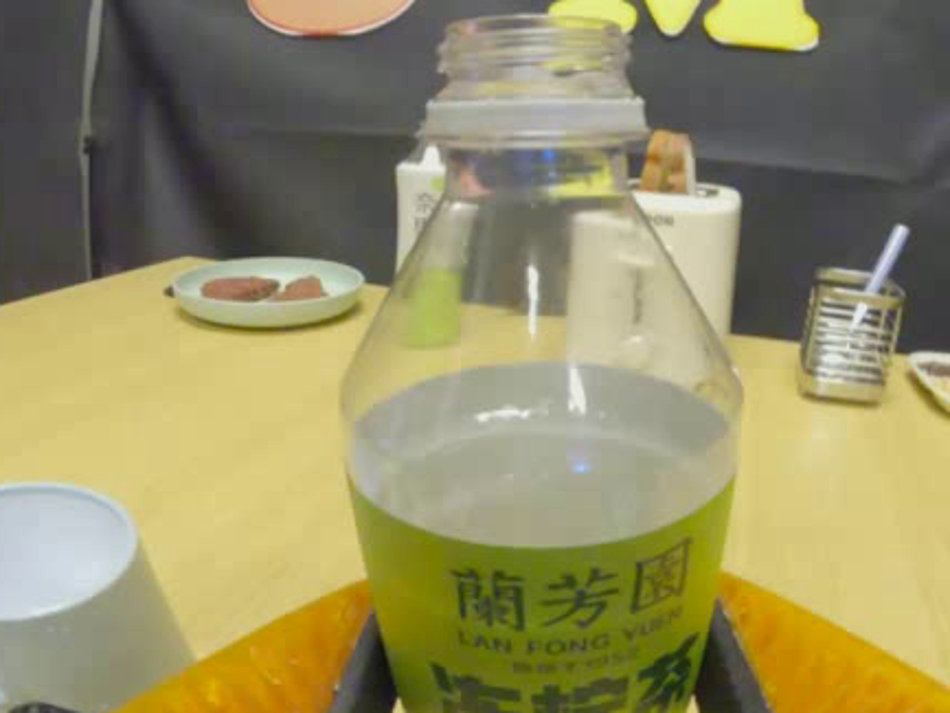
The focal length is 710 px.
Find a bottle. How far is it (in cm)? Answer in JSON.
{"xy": [545, 398], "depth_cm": 9.2}
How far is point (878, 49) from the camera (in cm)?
74.4
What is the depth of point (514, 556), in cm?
8.9
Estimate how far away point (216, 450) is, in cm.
37.0
